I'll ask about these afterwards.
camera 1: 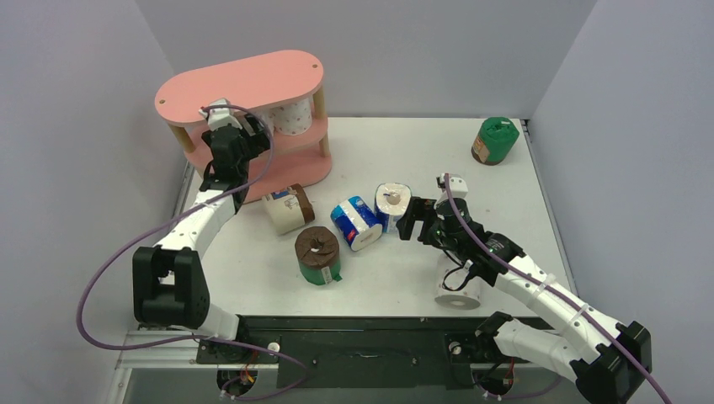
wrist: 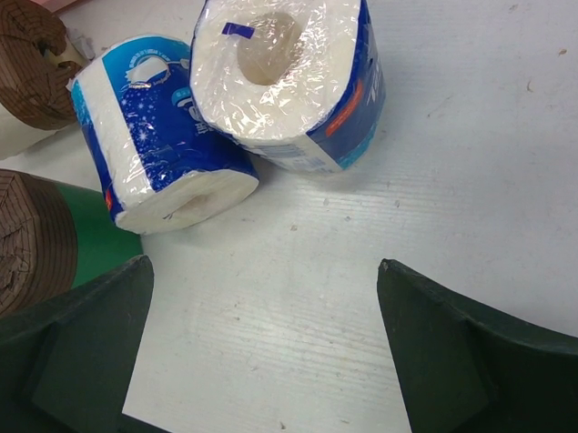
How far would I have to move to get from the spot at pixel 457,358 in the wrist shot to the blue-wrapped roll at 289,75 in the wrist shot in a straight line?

About 16.4cm apart.

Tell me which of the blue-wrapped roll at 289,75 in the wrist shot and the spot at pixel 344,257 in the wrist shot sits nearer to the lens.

The blue-wrapped roll at 289,75 in the wrist shot is closest.

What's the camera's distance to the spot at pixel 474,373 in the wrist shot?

Close to 8.0cm.

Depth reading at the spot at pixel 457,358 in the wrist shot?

It's roughly 8.7cm from the lens.

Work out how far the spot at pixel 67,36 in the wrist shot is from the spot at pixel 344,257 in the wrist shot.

The distance is about 34.3cm.

